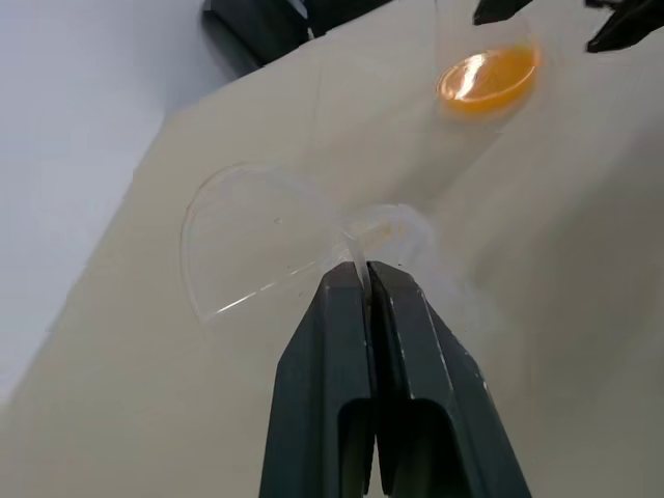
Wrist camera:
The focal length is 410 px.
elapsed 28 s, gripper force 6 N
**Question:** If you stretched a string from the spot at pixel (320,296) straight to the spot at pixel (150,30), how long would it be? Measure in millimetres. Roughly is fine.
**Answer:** 975

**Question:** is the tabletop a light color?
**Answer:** yes, it's light

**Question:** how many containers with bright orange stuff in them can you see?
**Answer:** There is one.

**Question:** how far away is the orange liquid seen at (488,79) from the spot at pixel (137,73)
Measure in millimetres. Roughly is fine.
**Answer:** 710

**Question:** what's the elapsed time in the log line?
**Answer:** The elapsed time is 28 s.

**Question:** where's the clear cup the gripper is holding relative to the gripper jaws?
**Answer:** at the jaw tips

